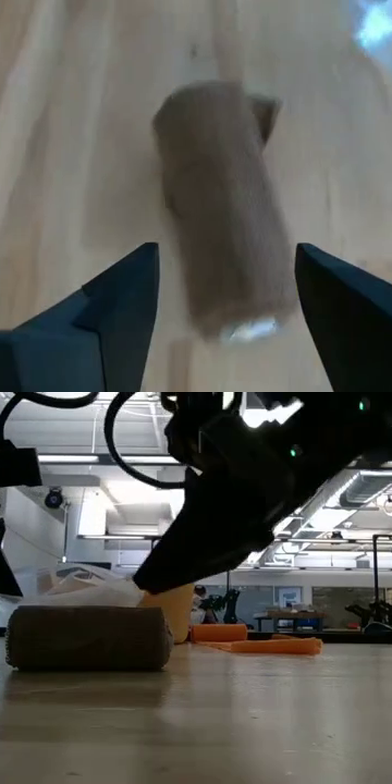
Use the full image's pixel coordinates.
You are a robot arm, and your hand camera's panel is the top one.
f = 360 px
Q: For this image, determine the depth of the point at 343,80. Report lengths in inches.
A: About 8.7 inches
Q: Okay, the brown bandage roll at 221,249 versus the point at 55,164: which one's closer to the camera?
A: The brown bandage roll at 221,249
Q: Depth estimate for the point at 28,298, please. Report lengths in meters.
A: About 0.158 meters
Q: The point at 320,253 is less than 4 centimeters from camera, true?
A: No
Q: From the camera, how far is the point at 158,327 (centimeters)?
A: About 15.2 centimeters
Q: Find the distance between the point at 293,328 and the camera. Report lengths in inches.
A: About 6.0 inches
